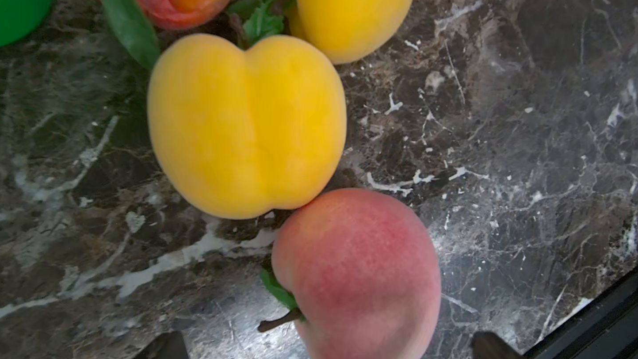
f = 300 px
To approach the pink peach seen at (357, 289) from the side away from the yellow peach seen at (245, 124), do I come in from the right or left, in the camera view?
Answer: right
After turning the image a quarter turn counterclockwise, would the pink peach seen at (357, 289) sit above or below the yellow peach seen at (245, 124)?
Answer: above
